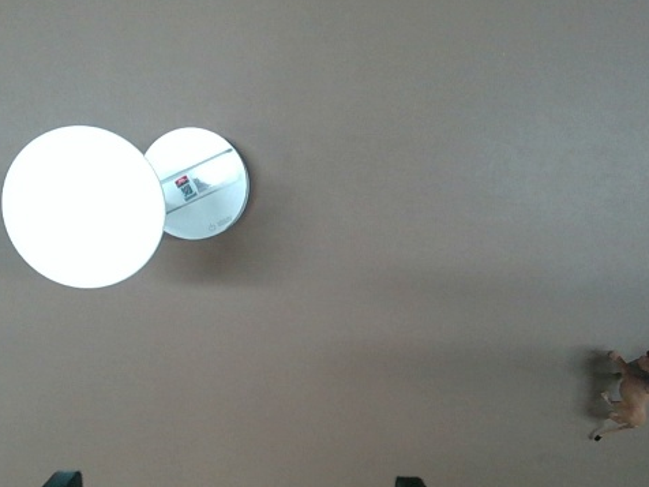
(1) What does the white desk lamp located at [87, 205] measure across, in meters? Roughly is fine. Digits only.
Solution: 0.10
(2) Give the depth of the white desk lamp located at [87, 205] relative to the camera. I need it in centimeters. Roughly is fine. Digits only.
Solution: 39
